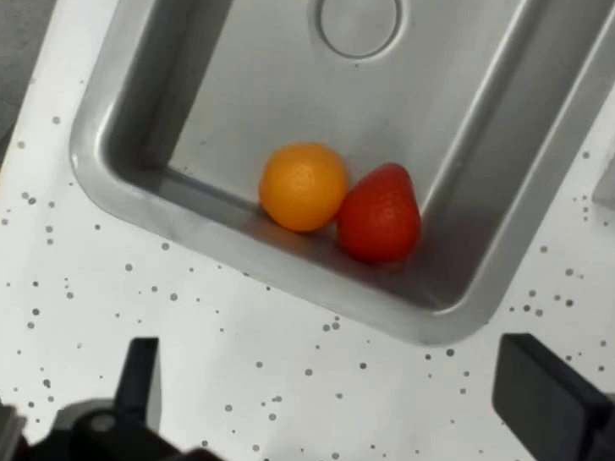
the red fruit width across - 3 centimetres
